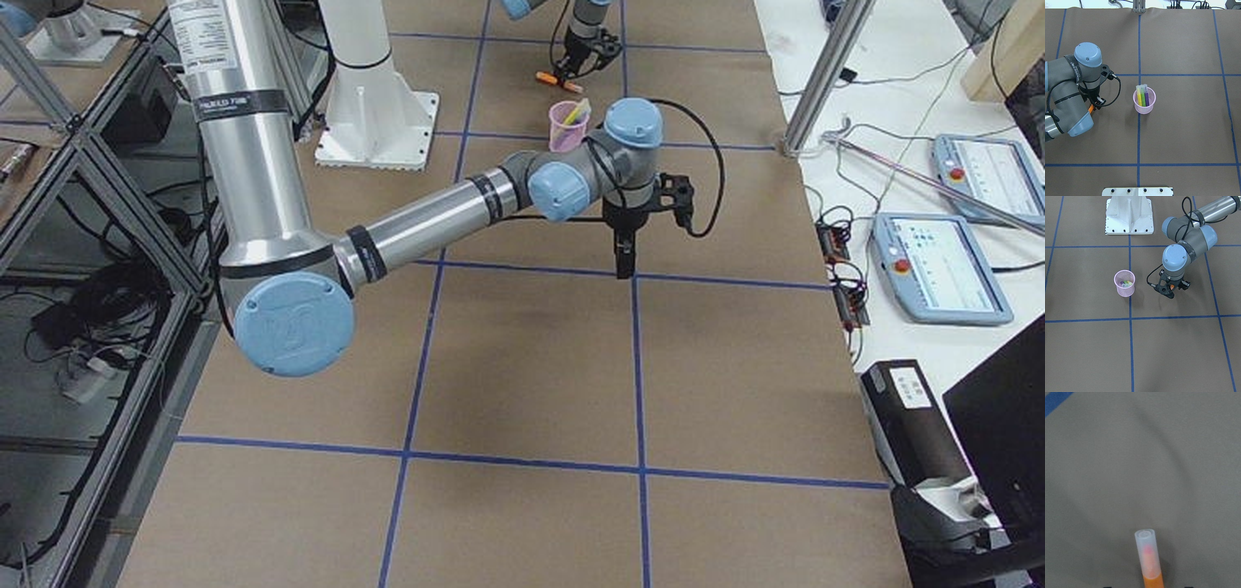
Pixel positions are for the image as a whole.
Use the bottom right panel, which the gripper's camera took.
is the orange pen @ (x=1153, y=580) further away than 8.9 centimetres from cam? yep
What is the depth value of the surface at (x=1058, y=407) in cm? 13.3 centimetres
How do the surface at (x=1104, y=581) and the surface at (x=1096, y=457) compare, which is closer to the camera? the surface at (x=1096, y=457)
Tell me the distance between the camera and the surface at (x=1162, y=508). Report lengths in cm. 15.1 centimetres
